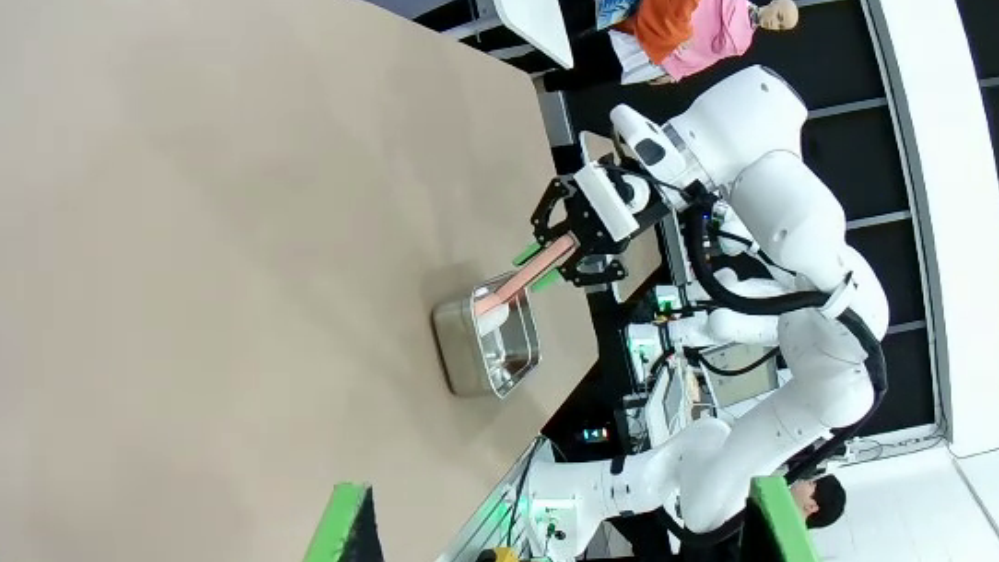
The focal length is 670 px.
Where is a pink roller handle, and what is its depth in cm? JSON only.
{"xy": [548, 258], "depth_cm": 72.9}
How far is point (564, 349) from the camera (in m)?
1.15
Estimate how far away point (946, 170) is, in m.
4.01
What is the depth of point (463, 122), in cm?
90.7
